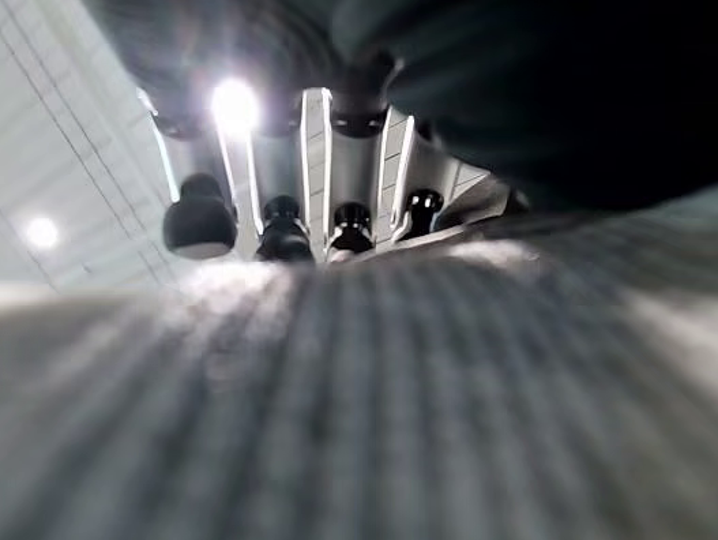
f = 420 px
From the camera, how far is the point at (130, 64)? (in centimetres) 7.5 cm
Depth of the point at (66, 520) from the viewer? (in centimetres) 3.1 cm
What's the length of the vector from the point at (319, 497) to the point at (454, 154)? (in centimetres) 6.3 cm
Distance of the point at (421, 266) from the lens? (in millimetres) 61 mm
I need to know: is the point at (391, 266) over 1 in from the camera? yes
